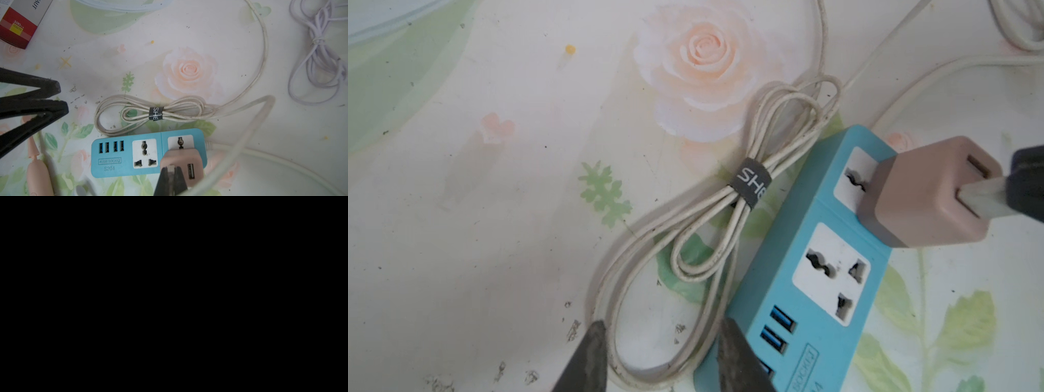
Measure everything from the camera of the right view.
How far must I push the gripper forward so the fingertips line up with the blue power strip near (x=813, y=284)? Answer in a sentence. Ignoring sideways offset, the blue power strip near (x=813, y=284) is ahead of the fingertips along the gripper's pointing direction by 2.2 inches.
How far must I push the gripper forward so the fingertips line up with the pink USB adapter near (x=926, y=200)? Answer in a sentence. Ignoring sideways offset, the pink USB adapter near (x=926, y=200) is ahead of the fingertips along the gripper's pointing direction by 2.3 inches.
Determine the left-right offset of the blue power strip near (x=813, y=284) from the fingertips. Answer in a sentence. The TCP must translate sideways to align with the blue power strip near (x=813, y=284), by 2.8 inches right.
how far sideways is the pink USB adapter near (x=926, y=200) from the tool tip
Answer in a sentence. Laterally, the pink USB adapter near (x=926, y=200) lies away from the gripper tips by 4.3 inches right.
